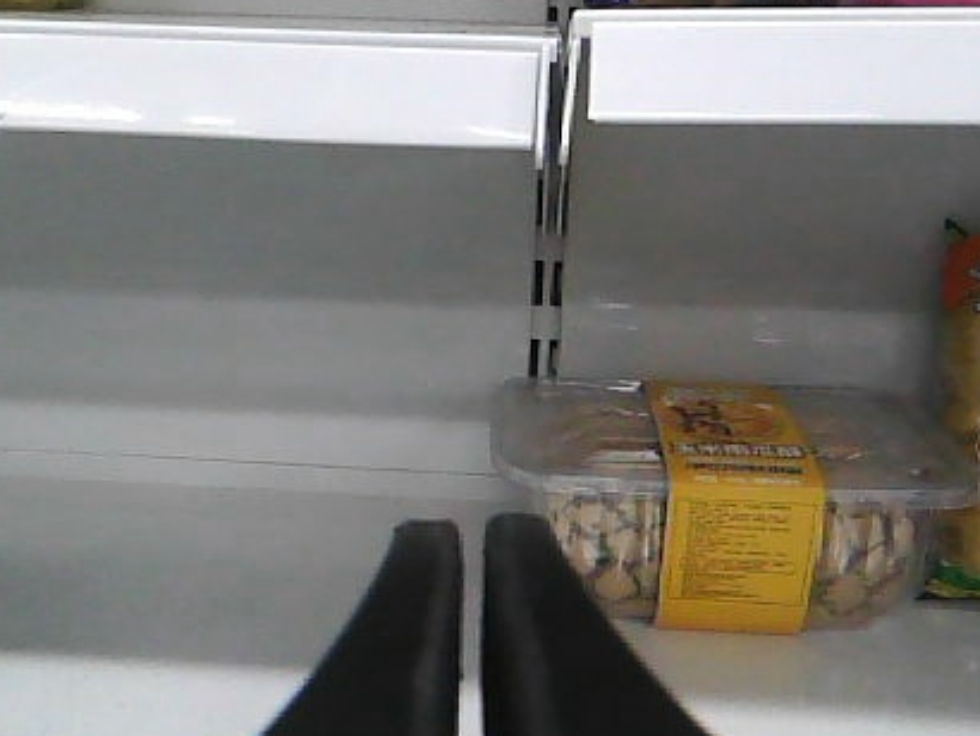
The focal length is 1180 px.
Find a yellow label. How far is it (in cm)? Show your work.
Location: (744, 479)
Edge pixels: (668, 508), (823, 502)
Apparent span = sqrt((823 - 668)^2 + (508 - 502)^2) = 155 px
Actual span: about 7.2 cm
Distance = focal length * actual span / apparent span = 1180 * 7.2 / 155 = 54.8 cm
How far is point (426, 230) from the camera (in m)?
0.710
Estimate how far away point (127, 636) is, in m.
0.591
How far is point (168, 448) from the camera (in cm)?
76.2
